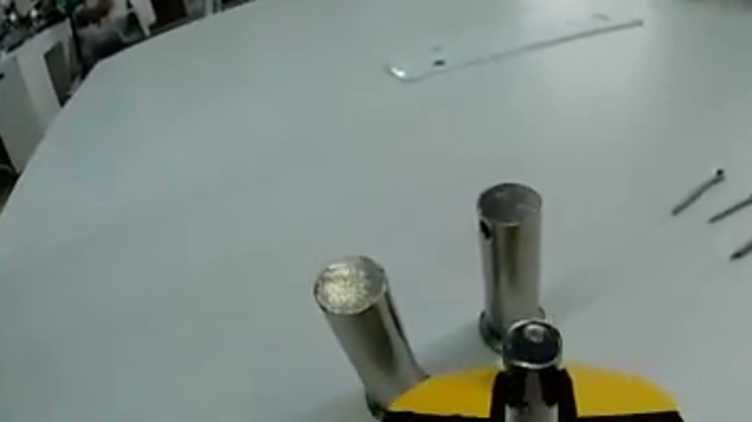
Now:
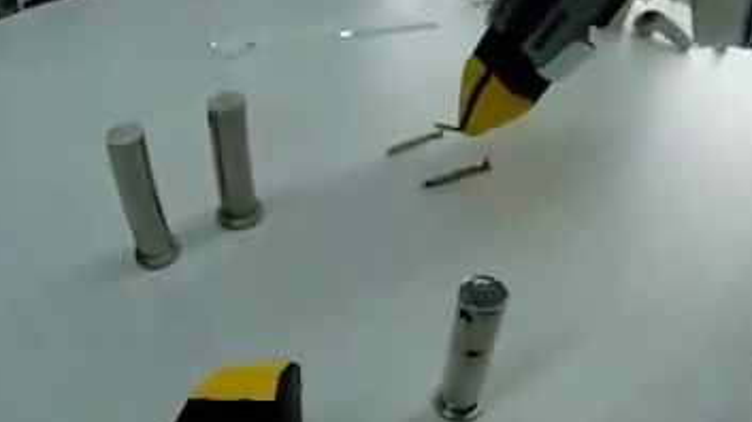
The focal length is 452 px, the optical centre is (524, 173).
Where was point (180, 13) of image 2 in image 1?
[334, 28]
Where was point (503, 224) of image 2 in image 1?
out of view
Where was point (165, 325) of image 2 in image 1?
out of view
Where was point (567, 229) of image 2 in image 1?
out of view
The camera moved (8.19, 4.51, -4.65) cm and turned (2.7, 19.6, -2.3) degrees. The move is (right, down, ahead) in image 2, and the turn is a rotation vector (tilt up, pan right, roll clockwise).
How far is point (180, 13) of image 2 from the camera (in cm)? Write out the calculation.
Match in image 1: (334, 28)
Lens distortion: too large to triangulate
Depth ≈ 45.1 cm
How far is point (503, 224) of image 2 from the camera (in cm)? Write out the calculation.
Match in image 1: out of view, so can't triangulate
Depth ≈ 25.0 cm
